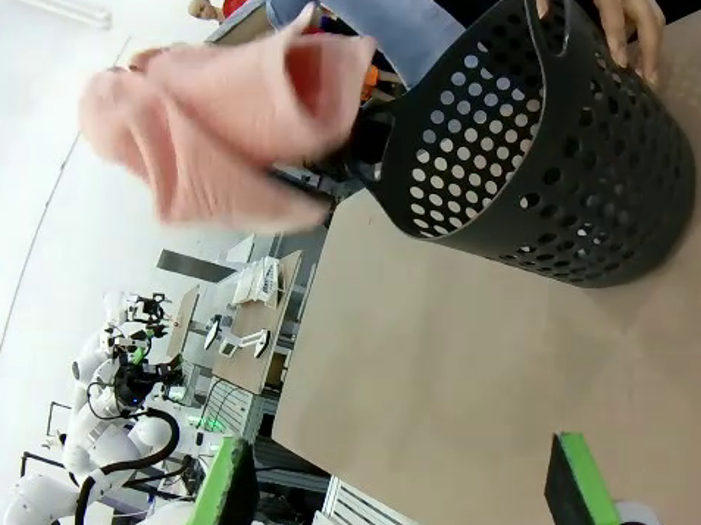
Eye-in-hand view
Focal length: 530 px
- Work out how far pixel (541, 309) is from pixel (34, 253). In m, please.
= 3.47
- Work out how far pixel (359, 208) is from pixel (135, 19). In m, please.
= 3.25
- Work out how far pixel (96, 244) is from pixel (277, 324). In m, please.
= 1.93
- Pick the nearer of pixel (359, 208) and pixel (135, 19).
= pixel (359, 208)
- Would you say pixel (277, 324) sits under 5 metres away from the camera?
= Yes
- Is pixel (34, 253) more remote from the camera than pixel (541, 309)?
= Yes
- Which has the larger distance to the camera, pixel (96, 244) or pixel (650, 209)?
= pixel (96, 244)
